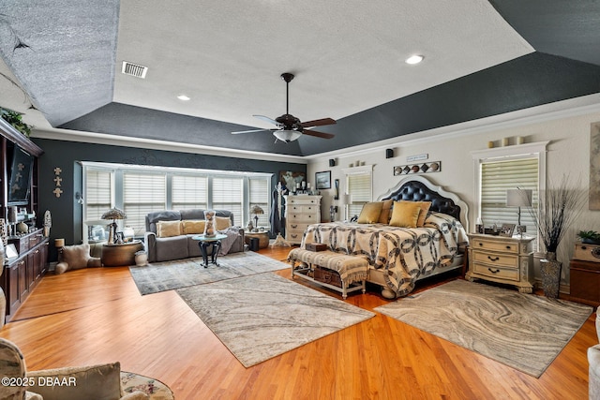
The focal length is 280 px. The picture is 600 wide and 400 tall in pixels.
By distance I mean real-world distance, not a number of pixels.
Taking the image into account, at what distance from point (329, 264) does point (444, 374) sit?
1.93 metres

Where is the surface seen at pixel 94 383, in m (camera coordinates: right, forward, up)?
(-0.74, 1.00, -0.66)

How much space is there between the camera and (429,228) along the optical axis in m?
4.42

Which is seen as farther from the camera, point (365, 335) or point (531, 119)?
point (531, 119)

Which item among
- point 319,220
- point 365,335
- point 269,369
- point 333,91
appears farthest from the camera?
point 319,220

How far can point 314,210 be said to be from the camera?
24.9 ft

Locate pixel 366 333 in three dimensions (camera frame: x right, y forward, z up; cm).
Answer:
(65, 277, -131)

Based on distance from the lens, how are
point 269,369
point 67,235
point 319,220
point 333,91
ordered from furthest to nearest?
point 319,220 > point 67,235 > point 333,91 > point 269,369

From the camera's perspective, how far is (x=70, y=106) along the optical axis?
161 inches

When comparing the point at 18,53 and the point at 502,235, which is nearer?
the point at 18,53

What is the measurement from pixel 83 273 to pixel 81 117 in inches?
107

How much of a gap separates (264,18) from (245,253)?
205 inches

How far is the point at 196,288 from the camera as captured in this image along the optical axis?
13.4ft

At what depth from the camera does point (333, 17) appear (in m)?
2.41

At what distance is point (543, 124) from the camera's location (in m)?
4.10

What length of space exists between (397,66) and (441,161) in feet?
8.65

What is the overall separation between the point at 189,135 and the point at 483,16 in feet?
17.3

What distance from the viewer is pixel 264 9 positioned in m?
2.30

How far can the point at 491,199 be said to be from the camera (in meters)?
4.68

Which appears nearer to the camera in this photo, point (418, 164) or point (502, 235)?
point (502, 235)

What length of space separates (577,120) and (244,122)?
5287mm

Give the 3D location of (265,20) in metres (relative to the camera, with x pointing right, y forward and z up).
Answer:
(-0.30, 2.45, 1.57)

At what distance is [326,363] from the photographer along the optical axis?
226 centimetres
